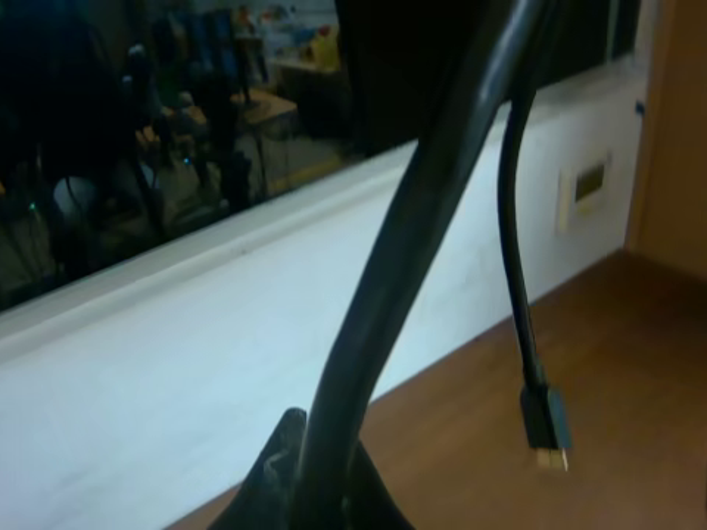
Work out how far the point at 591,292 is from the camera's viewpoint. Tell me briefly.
Close to 38.5 inches.
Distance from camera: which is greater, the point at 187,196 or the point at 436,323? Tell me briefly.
Farther: the point at 436,323
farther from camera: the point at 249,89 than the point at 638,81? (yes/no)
no
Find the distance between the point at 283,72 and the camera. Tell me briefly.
Somewhere near 23.1 inches.
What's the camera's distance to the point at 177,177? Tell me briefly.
22.4 inches, roughly.
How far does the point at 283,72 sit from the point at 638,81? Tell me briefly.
~26.5 inches
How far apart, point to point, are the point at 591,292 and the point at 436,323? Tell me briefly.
Around 14.2 inches.
